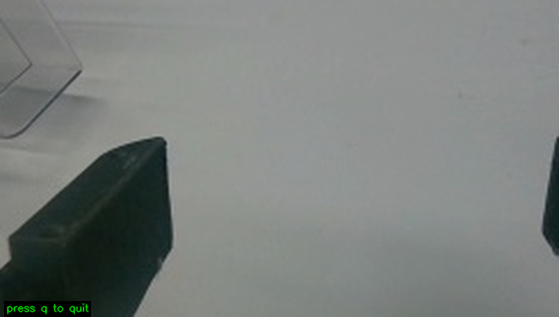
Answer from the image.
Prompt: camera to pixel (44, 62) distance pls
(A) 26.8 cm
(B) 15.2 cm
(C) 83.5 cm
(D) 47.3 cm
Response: A

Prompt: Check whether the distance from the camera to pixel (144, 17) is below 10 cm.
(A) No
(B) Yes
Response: A

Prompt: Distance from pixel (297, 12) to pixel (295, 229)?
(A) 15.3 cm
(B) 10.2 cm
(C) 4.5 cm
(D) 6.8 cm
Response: A

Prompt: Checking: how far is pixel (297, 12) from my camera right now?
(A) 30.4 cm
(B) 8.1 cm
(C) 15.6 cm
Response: A

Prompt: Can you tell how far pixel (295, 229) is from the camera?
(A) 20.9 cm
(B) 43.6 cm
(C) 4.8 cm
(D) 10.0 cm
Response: A

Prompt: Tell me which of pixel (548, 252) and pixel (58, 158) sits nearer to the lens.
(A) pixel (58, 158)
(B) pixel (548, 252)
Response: B

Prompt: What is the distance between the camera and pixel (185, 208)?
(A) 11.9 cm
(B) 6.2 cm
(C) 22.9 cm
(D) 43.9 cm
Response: C

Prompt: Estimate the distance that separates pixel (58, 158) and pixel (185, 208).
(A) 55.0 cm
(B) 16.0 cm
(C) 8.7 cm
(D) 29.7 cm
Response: C

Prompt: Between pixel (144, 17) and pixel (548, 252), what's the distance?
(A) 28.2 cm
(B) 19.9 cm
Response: A

